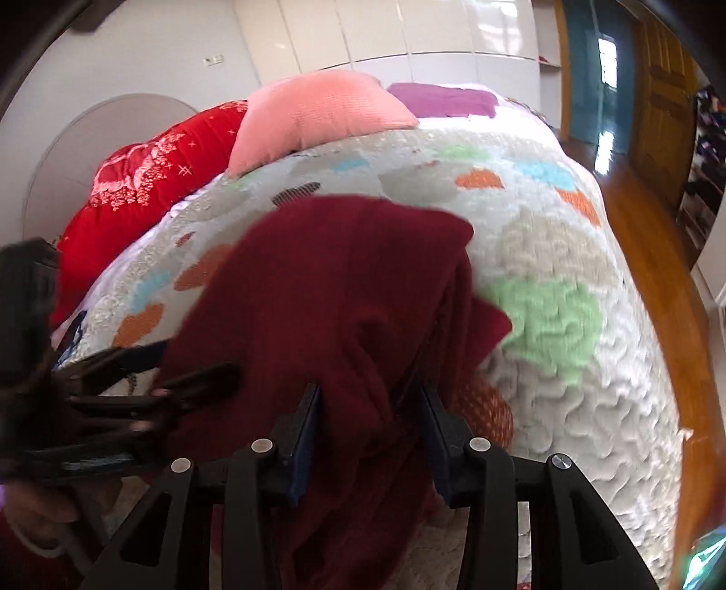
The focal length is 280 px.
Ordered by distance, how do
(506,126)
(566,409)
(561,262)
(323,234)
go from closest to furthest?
(566,409) < (323,234) < (561,262) < (506,126)

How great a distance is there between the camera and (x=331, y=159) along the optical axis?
436mm

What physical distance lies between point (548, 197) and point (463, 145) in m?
0.199

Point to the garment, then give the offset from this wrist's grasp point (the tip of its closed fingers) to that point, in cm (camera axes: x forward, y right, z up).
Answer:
[326, 290], offset (1.5, -2.1, 5.3)

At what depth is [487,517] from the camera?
4.7cm

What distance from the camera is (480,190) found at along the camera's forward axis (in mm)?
277

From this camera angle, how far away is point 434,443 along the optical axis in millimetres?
83

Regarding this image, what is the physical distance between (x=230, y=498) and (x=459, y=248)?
14.9cm

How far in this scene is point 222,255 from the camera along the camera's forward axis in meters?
0.315

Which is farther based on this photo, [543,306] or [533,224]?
[533,224]

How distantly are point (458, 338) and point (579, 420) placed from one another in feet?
0.307

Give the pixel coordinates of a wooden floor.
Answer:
(658, 254)

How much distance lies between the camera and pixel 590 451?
0.354 feet

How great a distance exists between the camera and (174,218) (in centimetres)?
48.1

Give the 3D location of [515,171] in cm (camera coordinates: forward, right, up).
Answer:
(29.9, 20.3, 20.3)

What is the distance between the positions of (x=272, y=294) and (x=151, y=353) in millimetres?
111

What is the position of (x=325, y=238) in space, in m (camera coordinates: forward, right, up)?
(0.168, -0.025, 0.052)

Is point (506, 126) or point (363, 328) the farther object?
point (506, 126)

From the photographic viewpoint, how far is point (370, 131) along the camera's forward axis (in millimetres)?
485
